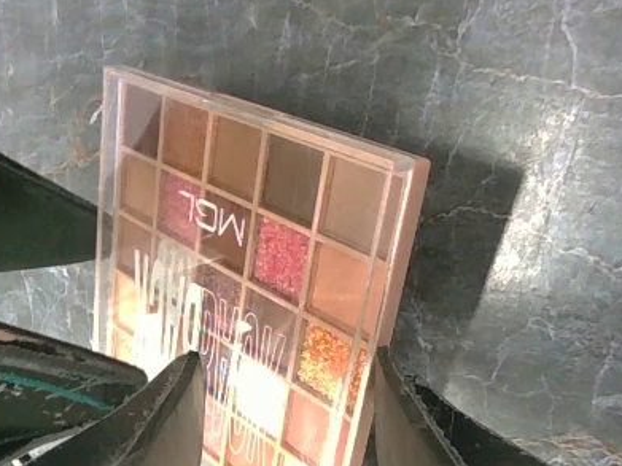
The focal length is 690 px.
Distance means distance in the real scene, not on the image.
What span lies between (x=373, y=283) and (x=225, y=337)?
0.176 feet

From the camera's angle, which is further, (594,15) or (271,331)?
(271,331)

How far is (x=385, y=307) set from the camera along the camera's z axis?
148mm

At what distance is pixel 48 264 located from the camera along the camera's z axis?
0.688 feet

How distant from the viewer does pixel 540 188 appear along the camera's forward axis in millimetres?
147

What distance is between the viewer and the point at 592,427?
0.142 meters

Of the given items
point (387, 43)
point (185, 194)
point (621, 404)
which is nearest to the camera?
point (621, 404)

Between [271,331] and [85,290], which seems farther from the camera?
[85,290]

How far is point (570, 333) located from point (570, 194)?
2.9 cm

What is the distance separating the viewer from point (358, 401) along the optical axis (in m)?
0.156

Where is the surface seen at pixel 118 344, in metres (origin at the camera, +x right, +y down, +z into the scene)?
(-0.063, 0.036, 0.220)

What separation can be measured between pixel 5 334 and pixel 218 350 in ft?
0.195

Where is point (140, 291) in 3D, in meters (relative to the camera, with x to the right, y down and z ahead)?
(-0.052, 0.018, 0.207)

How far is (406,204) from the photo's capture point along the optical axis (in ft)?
0.465

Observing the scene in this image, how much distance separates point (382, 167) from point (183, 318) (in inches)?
3.23

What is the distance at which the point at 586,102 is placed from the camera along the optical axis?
0.463 ft

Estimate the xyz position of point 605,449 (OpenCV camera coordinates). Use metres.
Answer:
(0.061, 0.045, 0.141)

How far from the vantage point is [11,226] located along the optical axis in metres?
0.197

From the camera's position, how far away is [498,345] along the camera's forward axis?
0.506 feet

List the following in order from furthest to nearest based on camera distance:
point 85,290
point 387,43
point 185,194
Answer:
point 85,290 → point 185,194 → point 387,43

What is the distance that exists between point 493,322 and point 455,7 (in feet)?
0.231

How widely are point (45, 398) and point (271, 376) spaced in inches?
2.15

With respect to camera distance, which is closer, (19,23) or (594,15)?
(594,15)
